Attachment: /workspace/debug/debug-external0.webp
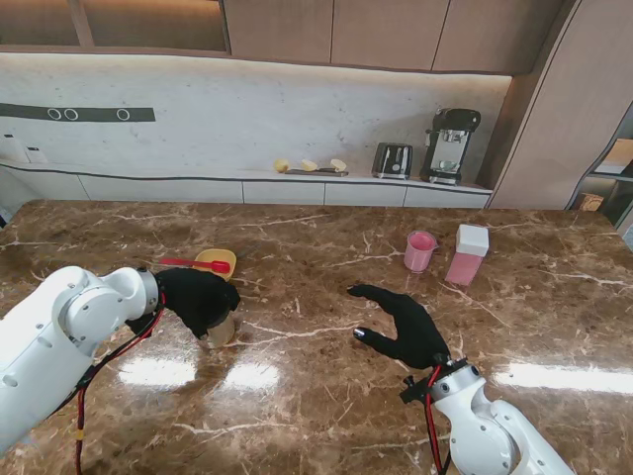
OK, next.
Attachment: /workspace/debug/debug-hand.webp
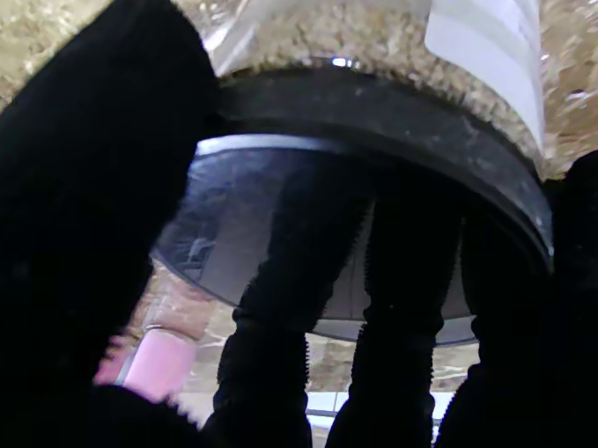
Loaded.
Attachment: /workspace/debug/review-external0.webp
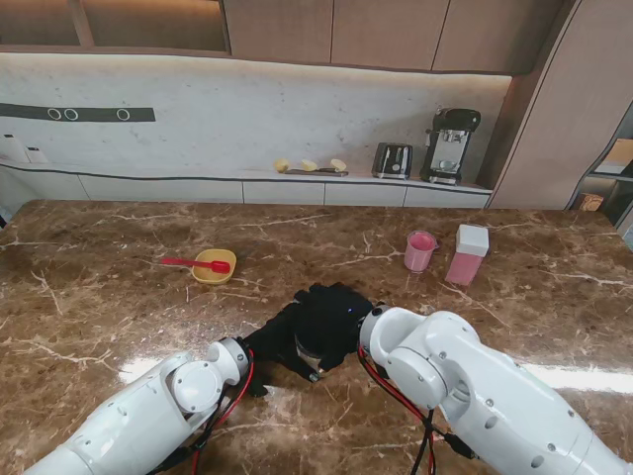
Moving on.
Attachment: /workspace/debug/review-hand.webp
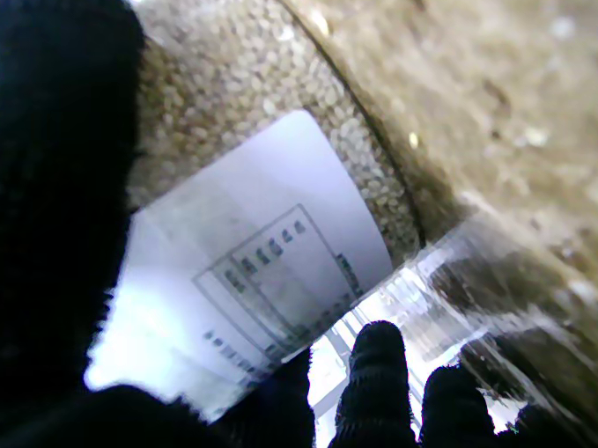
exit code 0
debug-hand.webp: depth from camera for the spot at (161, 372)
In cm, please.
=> 52.3
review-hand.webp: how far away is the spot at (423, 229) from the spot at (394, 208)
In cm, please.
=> 1.2
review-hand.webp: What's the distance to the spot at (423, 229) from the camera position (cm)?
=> 9.8
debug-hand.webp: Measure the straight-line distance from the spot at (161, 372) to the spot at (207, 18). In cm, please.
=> 43.3
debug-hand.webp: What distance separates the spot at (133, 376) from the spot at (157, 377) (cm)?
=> 2.3
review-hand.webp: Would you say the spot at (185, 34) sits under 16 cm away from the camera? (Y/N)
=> Y.
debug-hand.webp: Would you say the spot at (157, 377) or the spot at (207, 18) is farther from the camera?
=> spot at (157, 377)
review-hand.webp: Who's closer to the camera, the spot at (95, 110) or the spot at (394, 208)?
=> spot at (95, 110)
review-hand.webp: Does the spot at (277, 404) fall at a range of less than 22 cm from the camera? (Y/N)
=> Y.
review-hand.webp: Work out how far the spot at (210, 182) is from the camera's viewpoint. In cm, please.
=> 8.2
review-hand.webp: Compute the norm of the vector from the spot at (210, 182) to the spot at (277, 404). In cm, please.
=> 5.6
